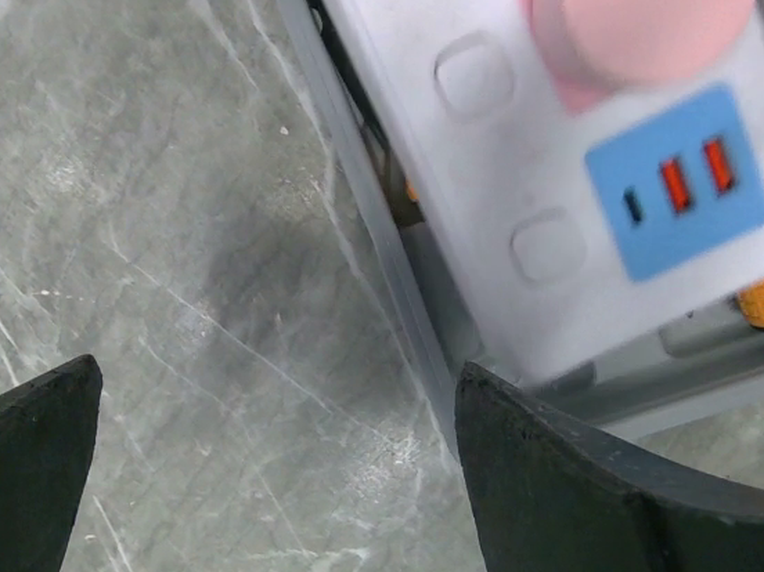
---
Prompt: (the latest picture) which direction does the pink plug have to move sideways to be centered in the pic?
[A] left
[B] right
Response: A

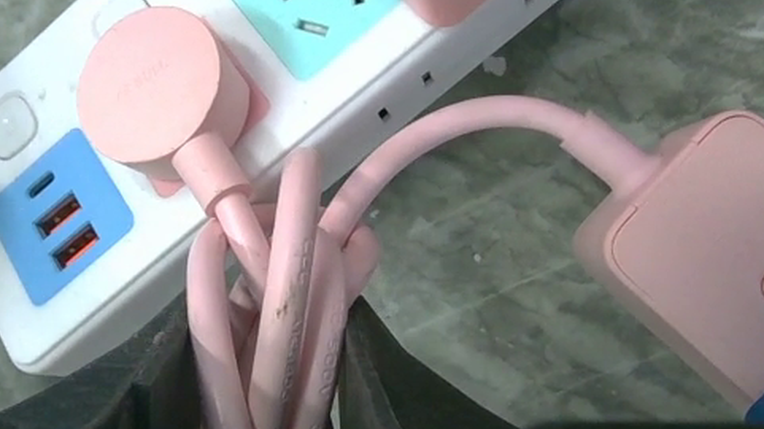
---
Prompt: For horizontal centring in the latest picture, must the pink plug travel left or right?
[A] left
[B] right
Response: B

